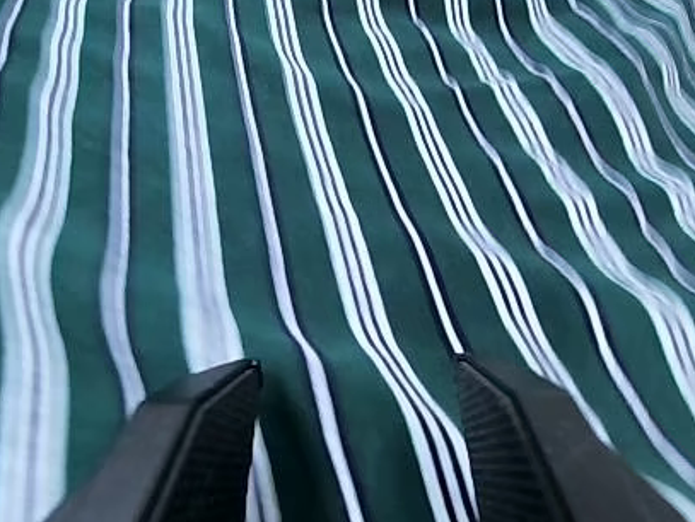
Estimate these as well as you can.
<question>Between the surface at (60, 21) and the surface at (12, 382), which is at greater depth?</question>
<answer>the surface at (60, 21)</answer>
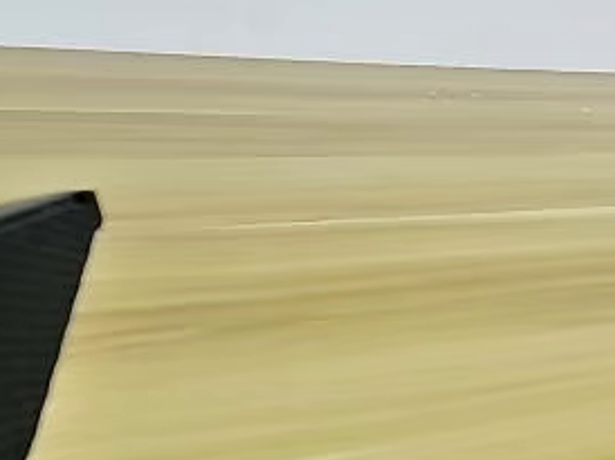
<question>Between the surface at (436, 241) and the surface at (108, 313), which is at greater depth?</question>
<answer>the surface at (436, 241)</answer>
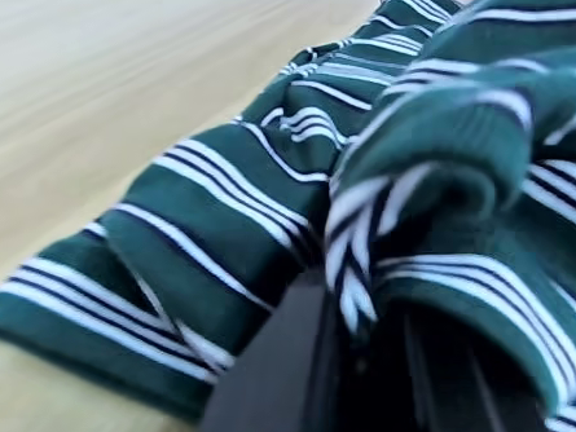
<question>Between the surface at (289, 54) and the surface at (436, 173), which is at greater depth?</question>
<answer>the surface at (289, 54)</answer>
